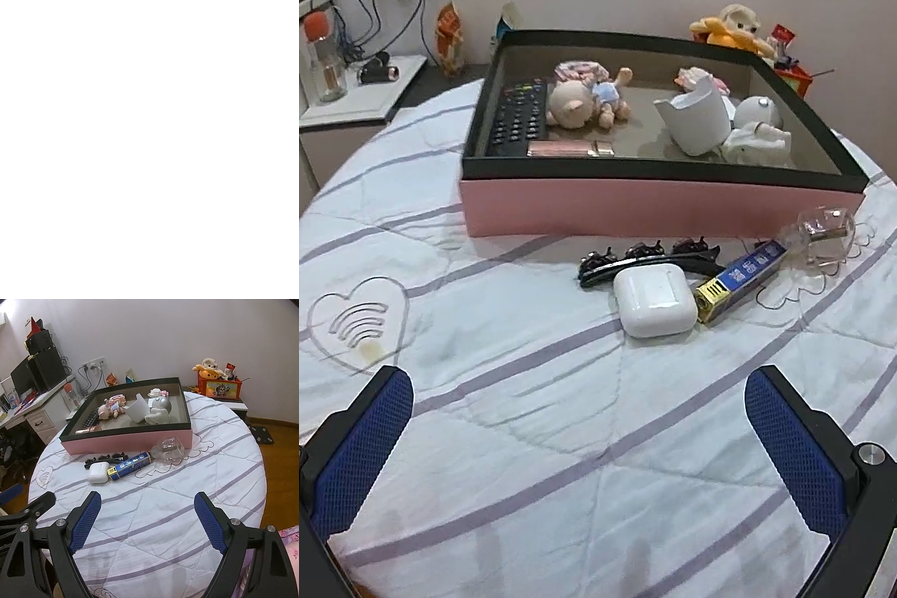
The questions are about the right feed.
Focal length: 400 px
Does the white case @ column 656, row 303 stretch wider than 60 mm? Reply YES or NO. NO
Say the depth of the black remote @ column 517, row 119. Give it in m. About 0.310 m.
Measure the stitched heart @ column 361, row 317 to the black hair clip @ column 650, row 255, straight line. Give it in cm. Approximately 17.2 cm.
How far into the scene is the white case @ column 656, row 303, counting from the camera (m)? Its depth is about 0.207 m.
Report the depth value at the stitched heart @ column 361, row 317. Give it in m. 0.200 m.
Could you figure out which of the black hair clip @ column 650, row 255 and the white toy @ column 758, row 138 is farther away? The white toy, it's more distant.
